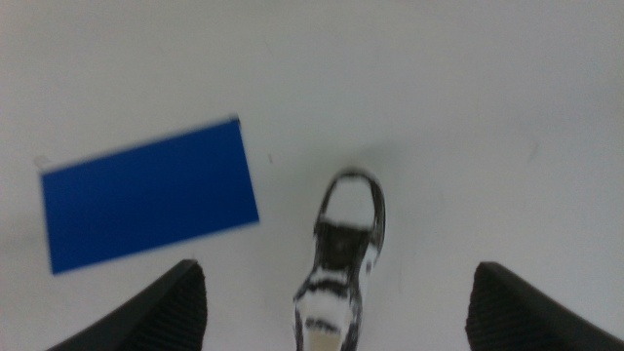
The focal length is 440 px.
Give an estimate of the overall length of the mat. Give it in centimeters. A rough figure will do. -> 19 cm
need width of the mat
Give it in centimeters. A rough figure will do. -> 9 cm
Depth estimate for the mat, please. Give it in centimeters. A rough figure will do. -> 39 cm
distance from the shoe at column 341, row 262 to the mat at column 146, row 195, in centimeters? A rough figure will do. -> 19 cm
